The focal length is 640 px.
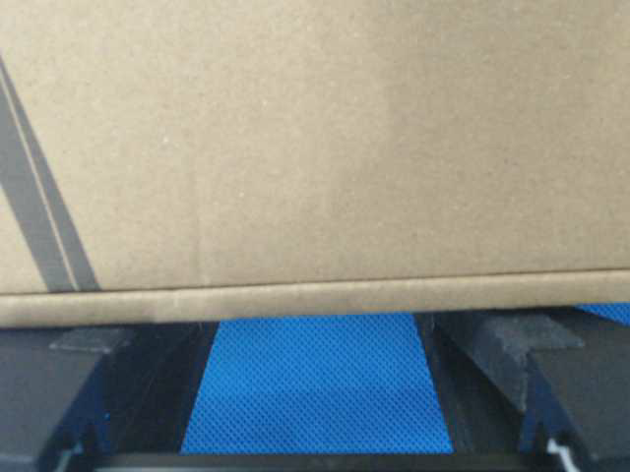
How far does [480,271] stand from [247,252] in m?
0.034

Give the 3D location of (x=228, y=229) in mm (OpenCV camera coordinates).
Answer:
(-11, -2, 88)

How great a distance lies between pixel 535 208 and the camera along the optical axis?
0.246 feet

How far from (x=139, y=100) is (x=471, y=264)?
0.165ft

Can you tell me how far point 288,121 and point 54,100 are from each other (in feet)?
0.094

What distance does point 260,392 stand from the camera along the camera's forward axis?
0.185m

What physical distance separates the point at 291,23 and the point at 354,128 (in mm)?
15

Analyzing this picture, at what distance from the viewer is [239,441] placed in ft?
0.617

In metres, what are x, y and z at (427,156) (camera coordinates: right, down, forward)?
(0.015, -0.011, 0.083)

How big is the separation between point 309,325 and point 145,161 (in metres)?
0.107

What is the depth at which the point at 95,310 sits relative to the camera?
0.092m

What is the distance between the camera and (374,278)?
0.093 metres

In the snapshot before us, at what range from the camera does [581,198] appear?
85mm

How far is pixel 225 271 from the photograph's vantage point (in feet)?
0.299

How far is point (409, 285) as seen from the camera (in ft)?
0.305

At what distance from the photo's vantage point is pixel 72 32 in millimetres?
74

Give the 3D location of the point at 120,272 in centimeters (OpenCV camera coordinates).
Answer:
(-2.7, 0.4, 9.1)
